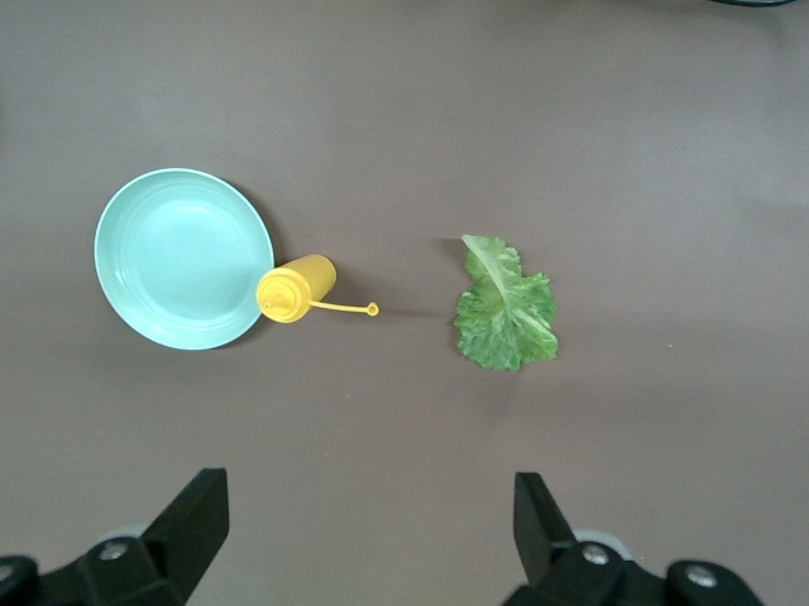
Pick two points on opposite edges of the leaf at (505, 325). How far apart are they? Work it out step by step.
Physical span: about 13.8 cm
Edge pixels: (503, 368), (511, 247)
Span in the image = sqrt((511 - 503)^2 + (368 - 247)^2) = 121 px
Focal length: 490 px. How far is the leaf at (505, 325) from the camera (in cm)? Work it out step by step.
Depth = focal length * physical span / span in the image = 490 * 13.8 / 121 = 55.9 cm
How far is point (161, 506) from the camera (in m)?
0.620
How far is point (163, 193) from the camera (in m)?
0.528
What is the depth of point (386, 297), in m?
0.556
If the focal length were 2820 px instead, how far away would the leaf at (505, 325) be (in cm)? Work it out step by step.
Depth = focal length * physical span / span in the image = 2820 * 13.8 / 121 = 321.6 cm
